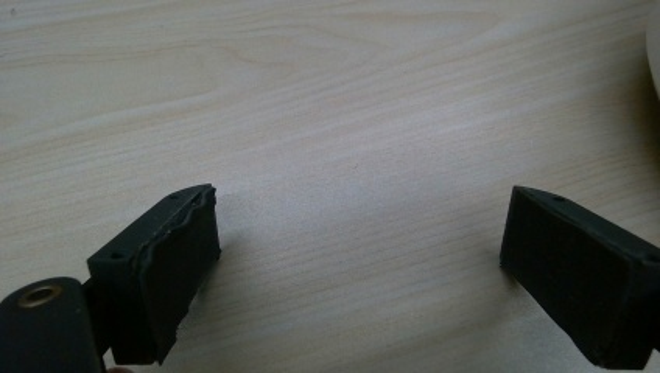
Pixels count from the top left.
What's farther from the viewpoint: the spot at pixel 556,305 or the spot at pixel 249,143? spot at pixel 249,143
What's farther from the viewpoint: the spot at pixel 268,350 or the spot at pixel 151,42? spot at pixel 151,42
What's farther from the viewpoint: the spot at pixel 77,66 or the spot at pixel 310,316? spot at pixel 77,66
what's the real distance the spot at pixel 151,42 to the spot at pixel 431,129
Report lengths in centimeters. Leave out the unit. 12.5
what depth is the spot at pixel 431,129 at
Report lengths in centimeters. Leave out the unit. 12.3
I'd like to know the distance between the spot at pixel 249,143 and the spot at pixel 556,305. Report lengths in centimeters. Leave out the unit. 10.2
Q: distance between the spot at pixel 268,350 and the spot at pixel 77,66 (centimeters)? Leave out the unit. 14.0
